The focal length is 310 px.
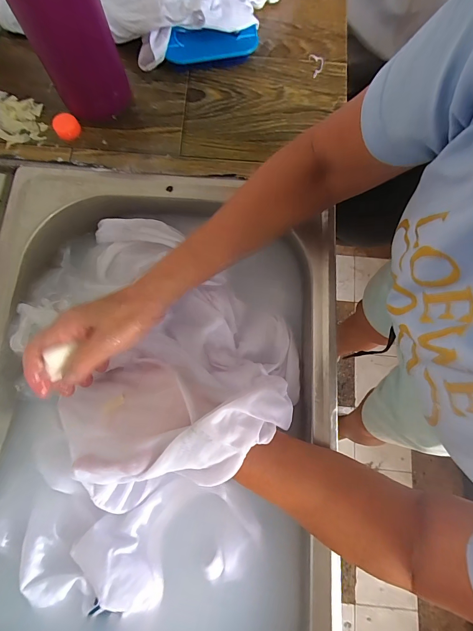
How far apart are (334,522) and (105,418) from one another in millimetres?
225

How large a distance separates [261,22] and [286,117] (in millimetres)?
164

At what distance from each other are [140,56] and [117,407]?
449 millimetres

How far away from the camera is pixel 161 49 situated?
389 millimetres

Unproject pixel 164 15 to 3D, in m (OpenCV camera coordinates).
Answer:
(-0.087, -0.359, 0.372)

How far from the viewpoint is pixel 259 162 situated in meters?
0.404

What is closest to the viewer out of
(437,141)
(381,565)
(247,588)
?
(437,141)

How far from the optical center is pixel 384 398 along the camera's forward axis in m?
0.580

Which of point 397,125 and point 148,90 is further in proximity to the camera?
point 148,90

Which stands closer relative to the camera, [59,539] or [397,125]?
[397,125]

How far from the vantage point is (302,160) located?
0.288 m

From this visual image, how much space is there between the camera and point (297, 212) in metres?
0.320

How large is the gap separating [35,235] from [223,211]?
248 mm

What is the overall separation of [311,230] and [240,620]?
0.430 m

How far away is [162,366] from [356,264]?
1.133 metres

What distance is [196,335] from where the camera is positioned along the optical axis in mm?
386

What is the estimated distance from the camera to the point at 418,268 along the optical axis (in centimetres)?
22.4

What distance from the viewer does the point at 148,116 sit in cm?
41.4

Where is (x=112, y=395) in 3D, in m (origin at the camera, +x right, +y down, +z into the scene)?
(-0.126, 0.081, 0.316)

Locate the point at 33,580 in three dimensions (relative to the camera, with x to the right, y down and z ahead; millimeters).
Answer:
(-203, 265, 311)

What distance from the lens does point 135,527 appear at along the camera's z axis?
1.093 ft

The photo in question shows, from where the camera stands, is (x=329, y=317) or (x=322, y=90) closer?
(x=329, y=317)

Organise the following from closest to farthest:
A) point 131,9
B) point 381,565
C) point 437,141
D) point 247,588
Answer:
point 437,141 < point 381,565 < point 247,588 < point 131,9
